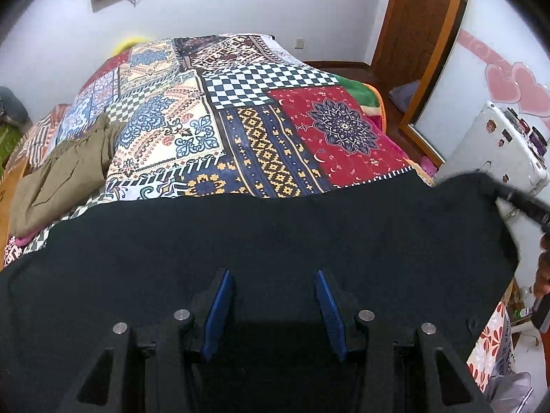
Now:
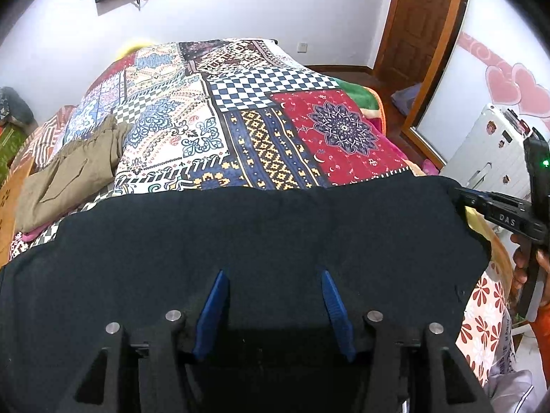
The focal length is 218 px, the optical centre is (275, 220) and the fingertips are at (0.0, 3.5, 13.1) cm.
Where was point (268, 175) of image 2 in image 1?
[266, 176]
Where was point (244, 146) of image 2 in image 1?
[241, 145]
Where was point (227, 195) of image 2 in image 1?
[224, 201]
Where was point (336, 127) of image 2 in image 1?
[336, 125]
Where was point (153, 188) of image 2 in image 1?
[146, 191]
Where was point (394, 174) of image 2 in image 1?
[397, 174]
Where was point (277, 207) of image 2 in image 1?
[279, 212]
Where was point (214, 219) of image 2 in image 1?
[212, 224]
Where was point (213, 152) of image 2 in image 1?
[208, 152]
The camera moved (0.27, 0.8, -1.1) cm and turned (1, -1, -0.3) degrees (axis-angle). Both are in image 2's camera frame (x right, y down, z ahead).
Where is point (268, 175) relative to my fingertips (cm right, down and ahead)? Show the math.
Match in image 1: (266, 176)
Lens distortion: small
With the camera's turn undone = (266, 176) rotated by (-1, 1, 0.3) degrees = (270, 180)
Shift in y = 180 - 175 = 5 px, too small to triangulate
Depth: about 23.4 cm
Right of the camera = (x - centre x) * depth / focal length = (268 - 275) * 23.4 / 218 = -0.8 cm
Down from the camera = (y - centre y) * depth / focal length = (175 - 220) * 23.4 / 218 = -4.8 cm
From the fingertips = (right, down, depth) - fingertips = (-0.8, -4.8, 23.4) - (0.0, 3.5, 13.1) = (-0.8, -8.3, 10.3) cm
Between the fingers? no
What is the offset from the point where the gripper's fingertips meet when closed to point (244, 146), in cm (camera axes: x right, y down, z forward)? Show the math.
Match in image 1: (241, 145)
Lens distortion: small
With the camera's turn undone = (241, 145) rotated by (-1, 1, 0.3) degrees = (245, 149)
Shift in y = 149 - 146 = 3 px, too small to triangulate
Depth: about 25.2 cm
Right of the camera: about -3.7 cm
Down from the camera: about -9.0 cm
From the fingertips = (right, down, depth) - fingertips = (-3.7, -9.0, 25.2) - (0.0, 3.5, 13.1) = (-3.7, -12.5, 12.1) cm
Between the fingers? no
